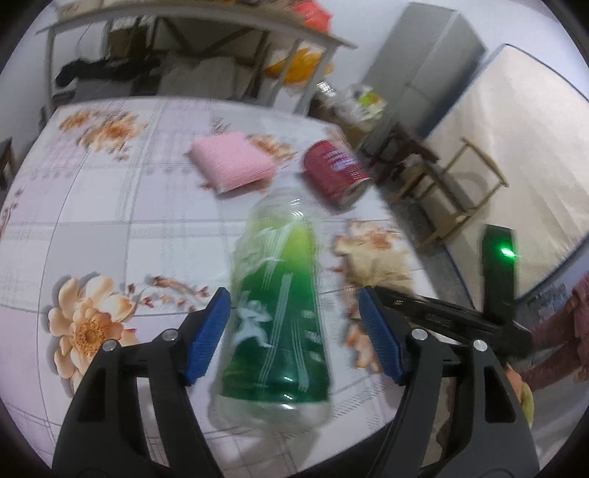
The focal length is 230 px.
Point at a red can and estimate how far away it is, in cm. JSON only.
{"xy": [334, 171], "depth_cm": 29.3}
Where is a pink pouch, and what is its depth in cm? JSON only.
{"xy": [232, 163], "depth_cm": 25.3}
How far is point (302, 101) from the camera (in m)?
0.72
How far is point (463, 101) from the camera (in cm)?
122.7
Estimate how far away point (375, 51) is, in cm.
151.8
